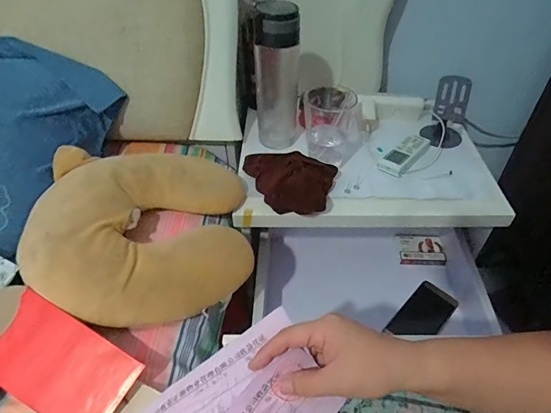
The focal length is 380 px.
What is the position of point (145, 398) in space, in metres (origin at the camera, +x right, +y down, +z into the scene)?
(-0.135, 0.202, 0.419)

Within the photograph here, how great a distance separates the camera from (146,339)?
0.47 meters

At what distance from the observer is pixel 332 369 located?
0.31 m

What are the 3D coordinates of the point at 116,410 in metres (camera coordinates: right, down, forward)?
(-0.162, 0.210, 0.414)

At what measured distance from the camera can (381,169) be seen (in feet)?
2.16

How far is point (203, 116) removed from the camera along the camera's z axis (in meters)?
0.70

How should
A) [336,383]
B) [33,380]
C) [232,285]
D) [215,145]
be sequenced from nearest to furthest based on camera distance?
1. [336,383]
2. [33,380]
3. [232,285]
4. [215,145]

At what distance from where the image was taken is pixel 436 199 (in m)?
0.62

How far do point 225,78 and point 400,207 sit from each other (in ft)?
1.19

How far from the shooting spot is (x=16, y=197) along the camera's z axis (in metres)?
0.53

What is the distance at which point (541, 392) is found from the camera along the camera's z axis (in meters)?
0.30

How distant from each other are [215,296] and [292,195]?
18.3cm

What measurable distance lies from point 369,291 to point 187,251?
37.4 cm

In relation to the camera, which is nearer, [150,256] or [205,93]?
[150,256]

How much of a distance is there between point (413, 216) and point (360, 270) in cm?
18.2

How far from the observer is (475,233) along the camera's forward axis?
2.140 ft

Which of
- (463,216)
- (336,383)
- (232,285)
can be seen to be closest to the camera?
(336,383)

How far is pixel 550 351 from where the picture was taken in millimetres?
315

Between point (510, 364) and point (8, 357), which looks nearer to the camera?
point (510, 364)

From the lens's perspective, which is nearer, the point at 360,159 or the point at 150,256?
the point at 150,256

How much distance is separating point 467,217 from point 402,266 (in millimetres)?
181

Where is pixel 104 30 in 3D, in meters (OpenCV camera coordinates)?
(-0.259, -0.270, 0.616)

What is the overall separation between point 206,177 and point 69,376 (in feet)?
0.99
